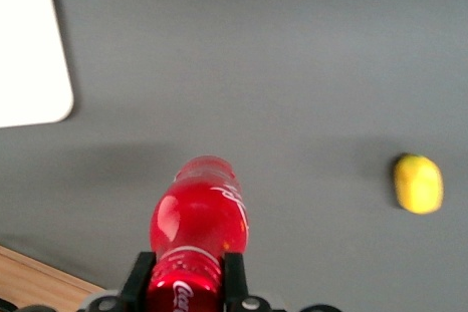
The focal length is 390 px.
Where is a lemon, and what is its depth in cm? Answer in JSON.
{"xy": [419, 183], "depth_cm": 48.5}
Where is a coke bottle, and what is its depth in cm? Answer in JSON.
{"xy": [193, 247], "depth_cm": 13.8}
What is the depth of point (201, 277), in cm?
12.3
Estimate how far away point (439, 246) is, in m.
0.56
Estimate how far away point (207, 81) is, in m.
0.50
